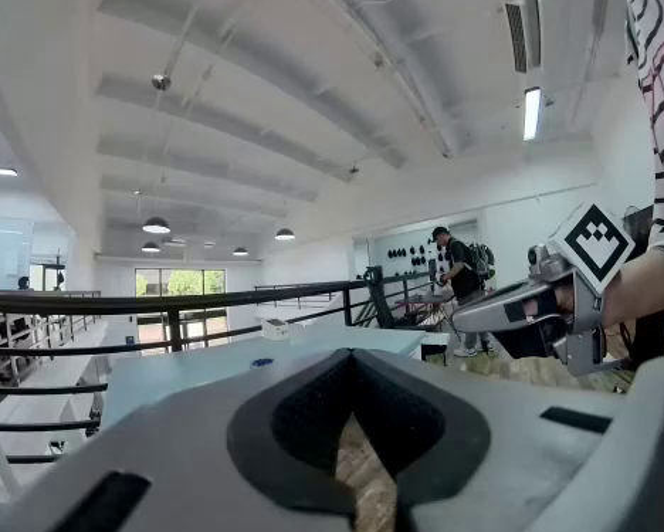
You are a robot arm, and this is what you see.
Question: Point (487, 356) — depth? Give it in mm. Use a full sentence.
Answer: The depth of point (487, 356) is 2097 millimeters.

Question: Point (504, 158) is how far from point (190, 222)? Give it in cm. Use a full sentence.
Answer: The direct distance between point (190, 222) and point (504, 158) works out to 840.3 centimeters.

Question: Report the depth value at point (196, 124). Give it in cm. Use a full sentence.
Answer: The distance from the camera to point (196, 124) is 300.1 centimeters.

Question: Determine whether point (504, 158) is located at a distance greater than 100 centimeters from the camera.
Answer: Yes

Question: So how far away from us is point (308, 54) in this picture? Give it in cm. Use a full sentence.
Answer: The z-distance from the camera to point (308, 54) is 196.7 centimeters.

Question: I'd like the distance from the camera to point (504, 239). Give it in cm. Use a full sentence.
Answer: Along the camera's viewing axis, point (504, 239) is 345.1 centimeters out.

